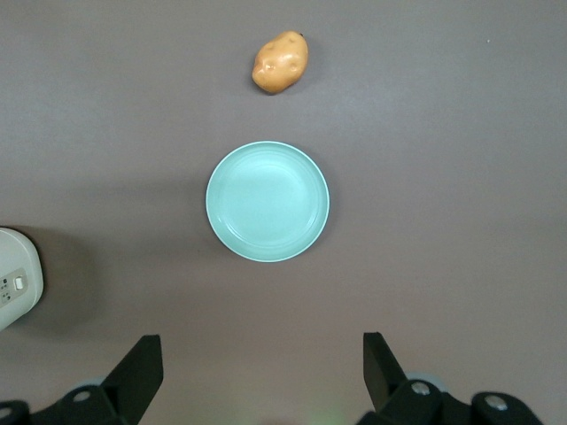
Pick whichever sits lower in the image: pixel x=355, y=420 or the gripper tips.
pixel x=355, y=420

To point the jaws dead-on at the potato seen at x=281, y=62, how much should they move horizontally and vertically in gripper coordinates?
0.001 metres to the left, then 0.223 metres up

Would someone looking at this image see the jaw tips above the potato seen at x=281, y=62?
no

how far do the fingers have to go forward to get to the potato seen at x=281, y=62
~0.358 metres

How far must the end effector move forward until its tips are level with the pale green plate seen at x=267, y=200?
~0.416 metres

